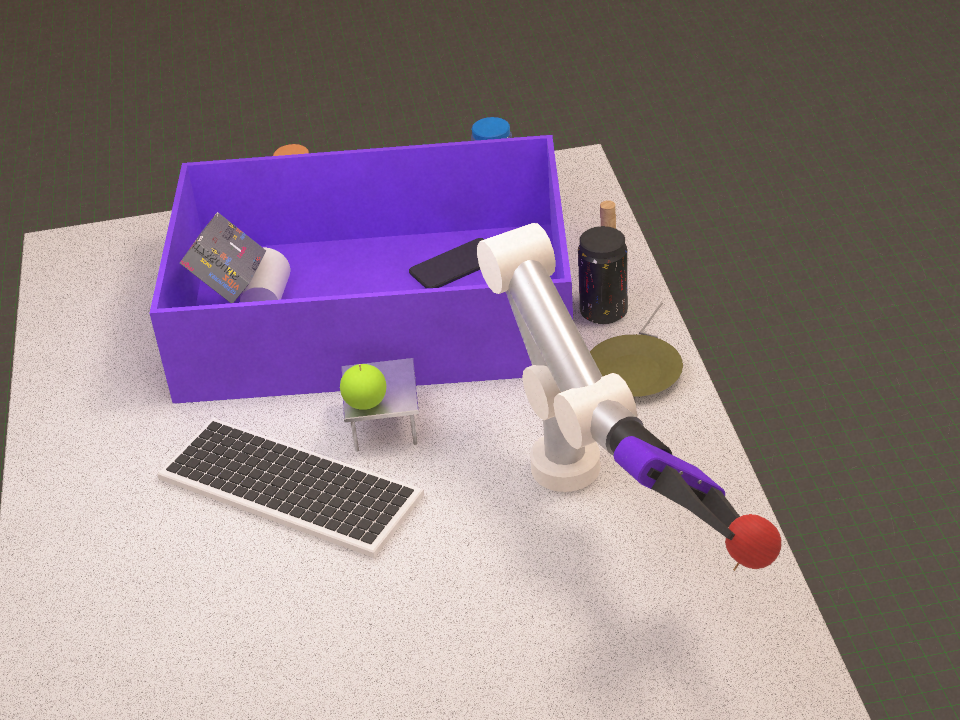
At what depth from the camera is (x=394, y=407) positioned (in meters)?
2.155

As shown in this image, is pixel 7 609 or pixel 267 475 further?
pixel 267 475

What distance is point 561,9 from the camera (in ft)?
15.720

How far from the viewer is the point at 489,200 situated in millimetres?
2562

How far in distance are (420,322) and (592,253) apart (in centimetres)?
28.3

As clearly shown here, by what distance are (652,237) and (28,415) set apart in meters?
1.905

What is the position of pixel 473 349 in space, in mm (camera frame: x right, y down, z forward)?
(-9, -15, 2259)

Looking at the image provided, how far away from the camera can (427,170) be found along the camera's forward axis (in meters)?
2.521

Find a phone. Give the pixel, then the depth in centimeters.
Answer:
(447,266), 250.9 centimeters

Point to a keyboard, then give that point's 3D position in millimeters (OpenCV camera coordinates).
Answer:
(293, 486), at (-256, 173, 2124)

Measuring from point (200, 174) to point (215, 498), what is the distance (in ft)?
2.055

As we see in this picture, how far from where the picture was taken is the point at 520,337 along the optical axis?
88.50 inches

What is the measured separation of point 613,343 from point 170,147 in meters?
2.324

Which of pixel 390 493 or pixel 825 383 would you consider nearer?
pixel 390 493

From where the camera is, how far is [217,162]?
250.2 cm

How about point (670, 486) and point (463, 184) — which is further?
point (463, 184)

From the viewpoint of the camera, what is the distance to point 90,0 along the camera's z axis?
5.069 metres

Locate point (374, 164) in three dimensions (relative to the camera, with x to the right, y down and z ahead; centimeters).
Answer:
(-17.1, -31.7, 251.1)

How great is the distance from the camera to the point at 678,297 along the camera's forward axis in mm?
3623
